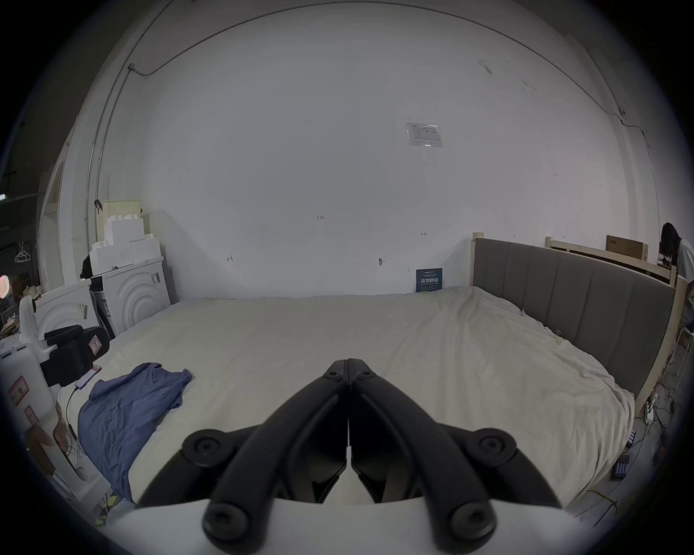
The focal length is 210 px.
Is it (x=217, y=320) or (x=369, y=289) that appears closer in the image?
(x=217, y=320)

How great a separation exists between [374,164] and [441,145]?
0.463 metres

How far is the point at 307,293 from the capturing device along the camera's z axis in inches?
49.85

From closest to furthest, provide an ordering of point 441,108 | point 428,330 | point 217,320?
point 428,330, point 217,320, point 441,108

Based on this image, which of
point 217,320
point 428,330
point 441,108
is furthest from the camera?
point 441,108

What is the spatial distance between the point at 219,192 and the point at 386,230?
1125 millimetres

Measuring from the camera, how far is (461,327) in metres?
0.654

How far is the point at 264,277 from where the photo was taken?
4.108 ft

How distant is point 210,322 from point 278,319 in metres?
0.355

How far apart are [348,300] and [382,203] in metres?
0.590

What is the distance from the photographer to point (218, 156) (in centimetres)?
106.8

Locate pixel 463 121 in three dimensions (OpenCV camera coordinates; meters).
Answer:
(0.782, -1.048, 0.962)

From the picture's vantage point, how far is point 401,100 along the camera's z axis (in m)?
0.957

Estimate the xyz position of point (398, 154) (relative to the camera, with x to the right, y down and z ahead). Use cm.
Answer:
(31.0, -73.7, 105.5)

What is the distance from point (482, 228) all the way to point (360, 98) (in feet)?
3.757

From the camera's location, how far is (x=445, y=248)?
1176 millimetres

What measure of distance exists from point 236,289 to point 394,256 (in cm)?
106.3

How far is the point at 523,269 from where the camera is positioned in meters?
0.647

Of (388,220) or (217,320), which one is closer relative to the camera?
(217,320)

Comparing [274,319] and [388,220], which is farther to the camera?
[388,220]

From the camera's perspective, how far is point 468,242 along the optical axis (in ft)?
3.804

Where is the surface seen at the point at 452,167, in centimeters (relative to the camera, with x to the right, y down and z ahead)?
(66.2, -68.8, 105.5)

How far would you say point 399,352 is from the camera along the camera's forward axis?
58.0 centimetres
